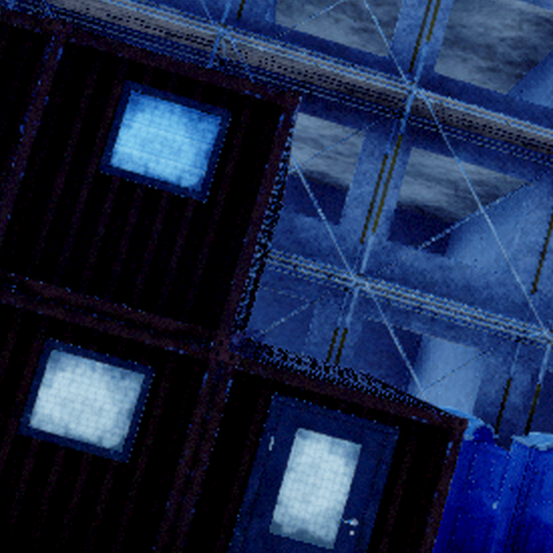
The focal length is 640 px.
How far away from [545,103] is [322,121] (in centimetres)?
629

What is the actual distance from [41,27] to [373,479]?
5473 mm

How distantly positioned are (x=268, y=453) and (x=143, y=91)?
12.2ft

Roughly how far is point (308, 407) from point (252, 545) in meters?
1.43

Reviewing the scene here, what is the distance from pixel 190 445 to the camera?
20.0 ft

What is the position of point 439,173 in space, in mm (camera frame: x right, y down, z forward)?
(4490, -2763, 17522)

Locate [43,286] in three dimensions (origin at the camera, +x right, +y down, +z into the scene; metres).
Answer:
(-2.21, 0.11, 6.23)

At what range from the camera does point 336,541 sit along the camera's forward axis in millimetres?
6123

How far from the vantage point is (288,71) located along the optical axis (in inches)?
551

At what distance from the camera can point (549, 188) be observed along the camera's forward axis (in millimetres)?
14576

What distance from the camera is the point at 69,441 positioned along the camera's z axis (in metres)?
6.13

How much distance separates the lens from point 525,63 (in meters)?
18.5

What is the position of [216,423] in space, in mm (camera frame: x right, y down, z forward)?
(-560, 1413, 6115)

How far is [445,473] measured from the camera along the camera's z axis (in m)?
6.12

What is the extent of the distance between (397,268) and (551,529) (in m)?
6.09

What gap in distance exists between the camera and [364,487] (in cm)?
617

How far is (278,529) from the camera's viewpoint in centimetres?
614

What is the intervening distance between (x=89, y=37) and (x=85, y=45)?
9 cm
